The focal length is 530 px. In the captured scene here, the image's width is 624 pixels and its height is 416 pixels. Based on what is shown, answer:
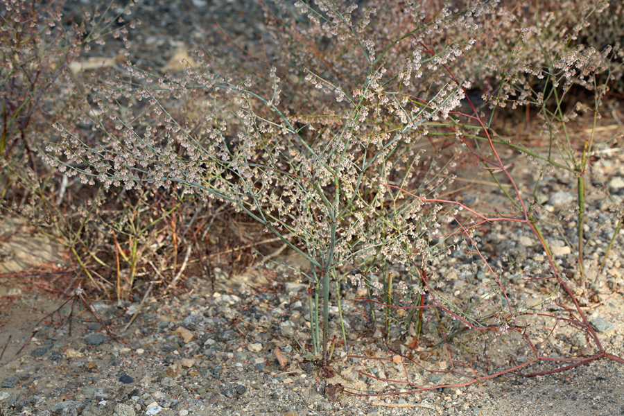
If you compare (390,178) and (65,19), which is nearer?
(390,178)

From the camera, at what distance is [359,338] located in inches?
113

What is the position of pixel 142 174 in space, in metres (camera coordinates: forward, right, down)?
(3.61, -1.15, -0.23)

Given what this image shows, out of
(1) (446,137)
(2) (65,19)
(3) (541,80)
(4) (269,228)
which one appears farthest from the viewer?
(2) (65,19)

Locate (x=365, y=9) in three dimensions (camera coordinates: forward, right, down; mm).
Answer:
(3393, 343, -1267)

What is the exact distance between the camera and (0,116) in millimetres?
3791

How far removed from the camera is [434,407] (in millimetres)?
2428

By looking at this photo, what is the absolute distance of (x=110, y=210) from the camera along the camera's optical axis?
11.6 feet

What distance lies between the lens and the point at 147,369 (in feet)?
8.64

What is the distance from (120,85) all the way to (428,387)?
6.35ft

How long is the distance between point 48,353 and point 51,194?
138cm

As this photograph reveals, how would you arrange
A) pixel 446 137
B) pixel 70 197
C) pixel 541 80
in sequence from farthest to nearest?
pixel 541 80
pixel 70 197
pixel 446 137

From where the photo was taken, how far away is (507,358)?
8.95ft

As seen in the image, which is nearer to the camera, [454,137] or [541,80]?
[454,137]

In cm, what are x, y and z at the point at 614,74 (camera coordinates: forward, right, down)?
(465, 264, -117)

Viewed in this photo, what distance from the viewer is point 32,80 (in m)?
4.01

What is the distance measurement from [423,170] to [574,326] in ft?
4.39

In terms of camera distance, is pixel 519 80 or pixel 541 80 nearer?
pixel 519 80

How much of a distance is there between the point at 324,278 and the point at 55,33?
5.80 metres

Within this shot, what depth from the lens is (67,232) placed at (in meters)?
3.47

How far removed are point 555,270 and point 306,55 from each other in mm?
2112

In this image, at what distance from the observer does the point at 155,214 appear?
3.41 meters

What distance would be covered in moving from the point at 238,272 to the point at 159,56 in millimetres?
4200
